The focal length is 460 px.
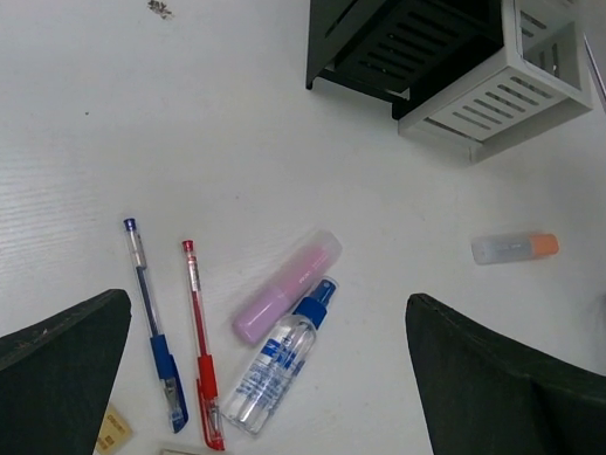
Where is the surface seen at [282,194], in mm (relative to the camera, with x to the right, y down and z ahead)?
(-17, -27, 381)

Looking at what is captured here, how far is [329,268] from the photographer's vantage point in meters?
0.381

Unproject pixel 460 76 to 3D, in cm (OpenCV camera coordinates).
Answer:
(13.6, -13.0, 40.6)

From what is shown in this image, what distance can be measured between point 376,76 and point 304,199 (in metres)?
0.132

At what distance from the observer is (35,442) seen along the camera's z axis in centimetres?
9.1

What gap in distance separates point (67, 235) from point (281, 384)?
17.6 cm

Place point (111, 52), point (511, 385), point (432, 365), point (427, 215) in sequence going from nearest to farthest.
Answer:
point (511, 385)
point (432, 365)
point (111, 52)
point (427, 215)

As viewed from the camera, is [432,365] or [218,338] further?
[218,338]

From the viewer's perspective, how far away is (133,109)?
0.339 meters

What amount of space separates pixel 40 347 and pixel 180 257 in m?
0.236

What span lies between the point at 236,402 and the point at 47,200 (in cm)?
18.6

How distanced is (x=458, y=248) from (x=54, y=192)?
36.2 cm

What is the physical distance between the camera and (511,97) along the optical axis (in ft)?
1.324

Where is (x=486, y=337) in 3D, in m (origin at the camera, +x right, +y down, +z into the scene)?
(0.041, 0.025, 0.102)

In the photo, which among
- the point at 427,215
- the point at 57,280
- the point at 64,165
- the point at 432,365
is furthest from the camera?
the point at 427,215

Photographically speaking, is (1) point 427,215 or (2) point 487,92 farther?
(1) point 427,215

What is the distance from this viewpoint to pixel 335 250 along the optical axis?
0.379 m

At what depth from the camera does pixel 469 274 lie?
45.9 cm

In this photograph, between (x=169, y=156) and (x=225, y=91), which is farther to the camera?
(x=225, y=91)

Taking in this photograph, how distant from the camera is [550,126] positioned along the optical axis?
16.99 inches

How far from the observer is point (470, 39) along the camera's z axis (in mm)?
368

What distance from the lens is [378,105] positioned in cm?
45.9

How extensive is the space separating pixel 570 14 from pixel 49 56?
0.434 m
